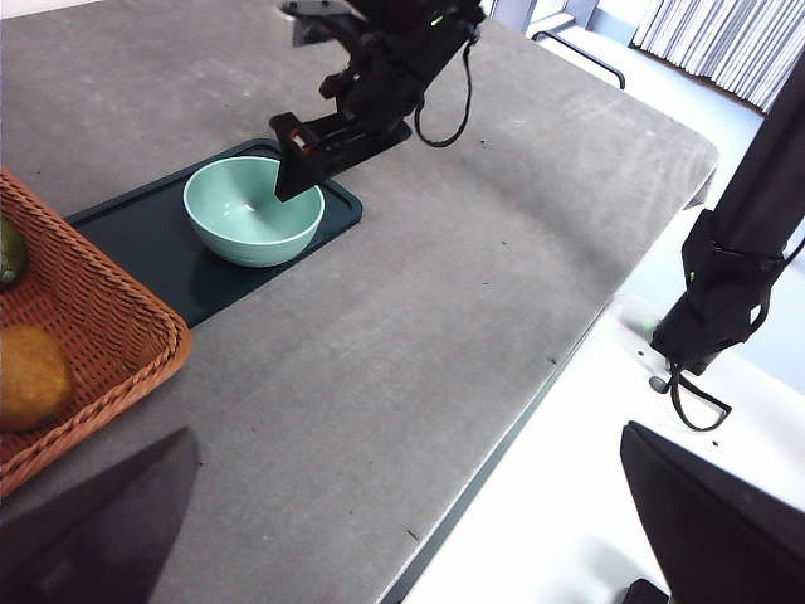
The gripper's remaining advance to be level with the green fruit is 31.2 cm.
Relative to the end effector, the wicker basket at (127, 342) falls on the left.
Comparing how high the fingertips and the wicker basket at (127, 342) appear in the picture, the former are lower.
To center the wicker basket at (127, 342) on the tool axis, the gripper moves 21.0 cm to the left and 10.5 cm down.
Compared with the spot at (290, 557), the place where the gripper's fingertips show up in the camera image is higher.
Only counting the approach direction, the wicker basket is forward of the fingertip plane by 28.0 cm.
